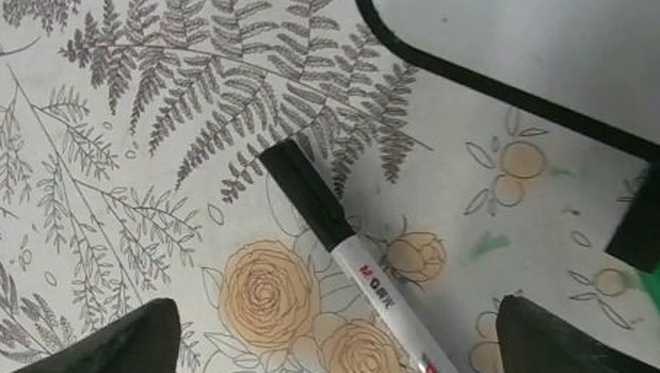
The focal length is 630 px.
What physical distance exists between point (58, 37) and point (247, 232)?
122 millimetres

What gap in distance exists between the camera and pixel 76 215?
0.26m

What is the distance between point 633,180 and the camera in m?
0.17

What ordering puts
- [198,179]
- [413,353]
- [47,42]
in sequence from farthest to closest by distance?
[47,42], [198,179], [413,353]

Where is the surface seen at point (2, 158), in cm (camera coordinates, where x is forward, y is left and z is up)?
(28.1, 14.5, 1.2)

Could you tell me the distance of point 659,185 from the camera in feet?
0.48

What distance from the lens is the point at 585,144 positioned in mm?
179

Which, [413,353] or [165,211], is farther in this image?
[165,211]

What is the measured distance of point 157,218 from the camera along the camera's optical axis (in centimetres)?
24.3

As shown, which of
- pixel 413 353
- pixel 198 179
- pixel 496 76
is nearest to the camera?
pixel 496 76

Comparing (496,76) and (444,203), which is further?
(444,203)

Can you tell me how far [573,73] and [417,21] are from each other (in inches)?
1.69

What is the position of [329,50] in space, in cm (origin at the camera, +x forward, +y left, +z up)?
(21.5, 0.0, 4.5)

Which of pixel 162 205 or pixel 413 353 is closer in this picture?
pixel 413 353

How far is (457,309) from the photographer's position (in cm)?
19.3

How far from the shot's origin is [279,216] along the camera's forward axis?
0.22m

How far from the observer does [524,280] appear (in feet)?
0.61

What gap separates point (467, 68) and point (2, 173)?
0.21 m

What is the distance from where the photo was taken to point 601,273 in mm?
176

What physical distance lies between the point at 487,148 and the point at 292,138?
0.219 feet

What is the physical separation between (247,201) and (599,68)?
0.413 ft

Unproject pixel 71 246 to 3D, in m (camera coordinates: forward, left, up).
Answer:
(0.262, 0.108, -0.025)

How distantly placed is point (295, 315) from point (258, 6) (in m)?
0.11
